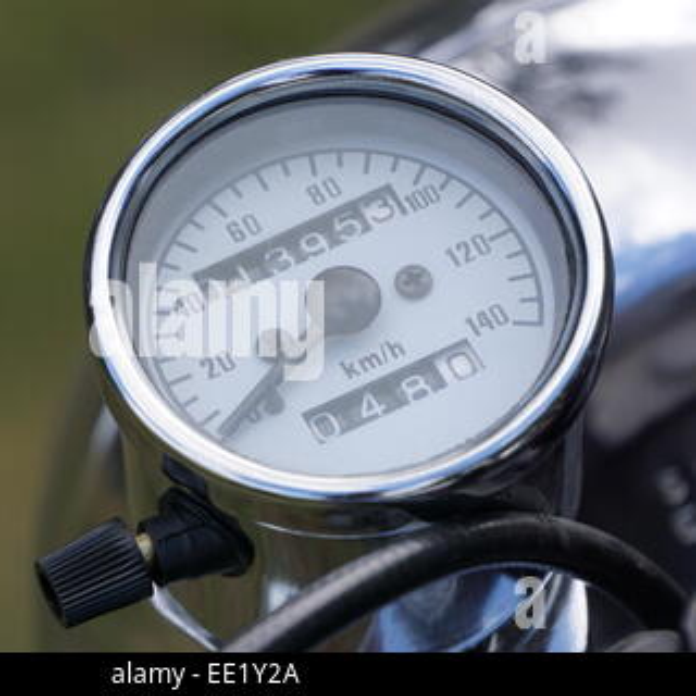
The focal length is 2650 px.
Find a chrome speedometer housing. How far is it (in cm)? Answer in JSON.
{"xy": [405, 90], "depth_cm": 35.9}
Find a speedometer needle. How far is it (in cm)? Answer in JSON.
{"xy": [336, 320], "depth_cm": 35.3}
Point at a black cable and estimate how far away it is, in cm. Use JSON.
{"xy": [460, 557], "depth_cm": 32.8}
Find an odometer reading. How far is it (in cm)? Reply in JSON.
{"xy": [392, 392], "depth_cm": 35.1}
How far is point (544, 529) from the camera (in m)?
0.335
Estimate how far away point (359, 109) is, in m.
0.364
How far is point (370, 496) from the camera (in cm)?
33.0
